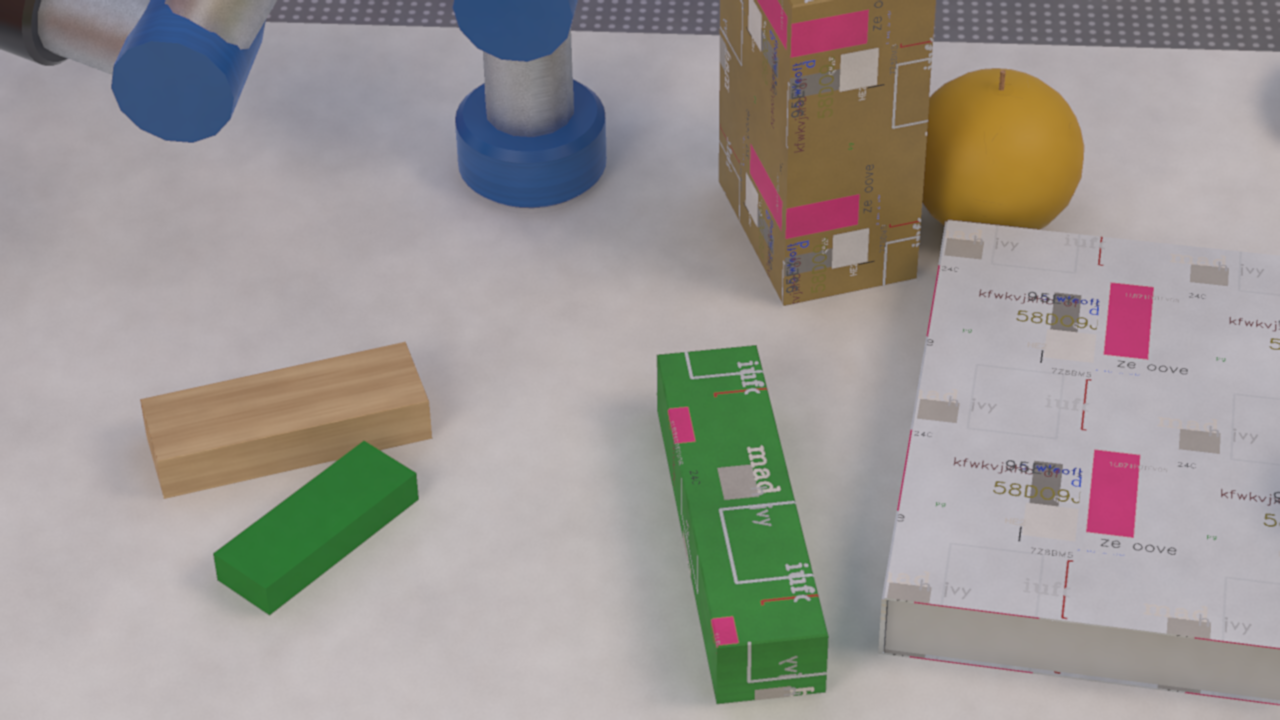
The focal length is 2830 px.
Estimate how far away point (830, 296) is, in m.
1.331
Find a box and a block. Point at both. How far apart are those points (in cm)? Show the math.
Box: at (740, 527), depth ≈ 116.9 cm
Block: at (285, 419), depth ≈ 123.8 cm
Gap across the image ≈ 20.1 cm
Depth gap = 123.8 - 116.9 = 6.9 cm
Straight-line distance = sqrt(gap across the image^2 + depth gap^2) = sqrt(20.1^2 + 6.9^2) = 21.3 cm
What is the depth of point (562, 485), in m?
1.239
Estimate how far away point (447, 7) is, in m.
3.155
